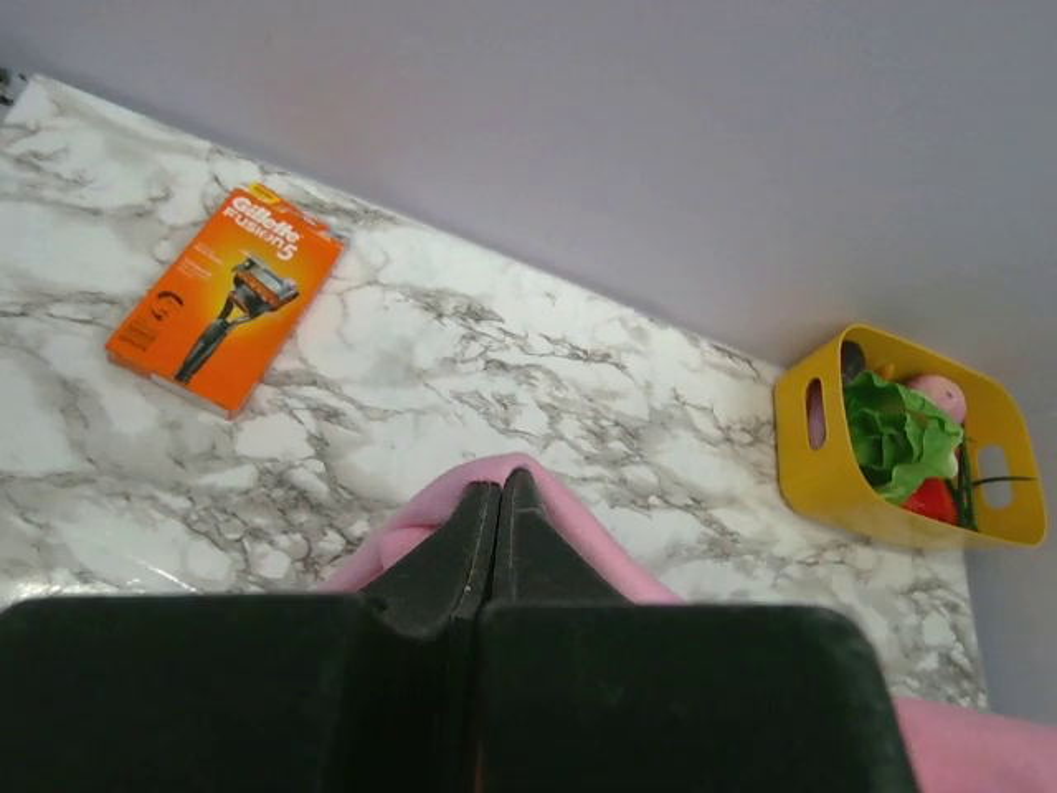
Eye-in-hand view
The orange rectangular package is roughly 10.0cm across.
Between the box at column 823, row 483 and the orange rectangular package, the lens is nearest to the orange rectangular package.
